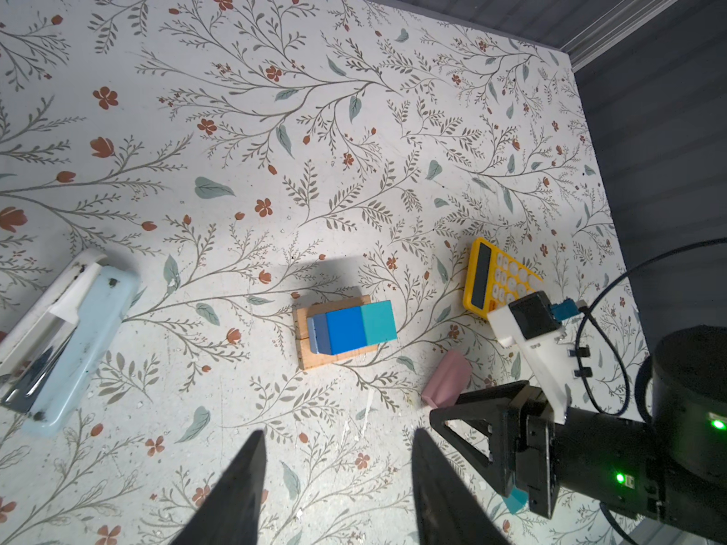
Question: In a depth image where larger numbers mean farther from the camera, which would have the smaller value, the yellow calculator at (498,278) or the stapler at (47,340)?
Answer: The stapler

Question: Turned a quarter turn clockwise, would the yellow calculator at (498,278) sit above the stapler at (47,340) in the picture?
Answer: No

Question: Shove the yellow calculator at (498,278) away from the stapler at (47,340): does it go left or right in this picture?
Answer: Right

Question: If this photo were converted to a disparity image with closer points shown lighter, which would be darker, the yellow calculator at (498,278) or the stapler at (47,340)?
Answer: The yellow calculator

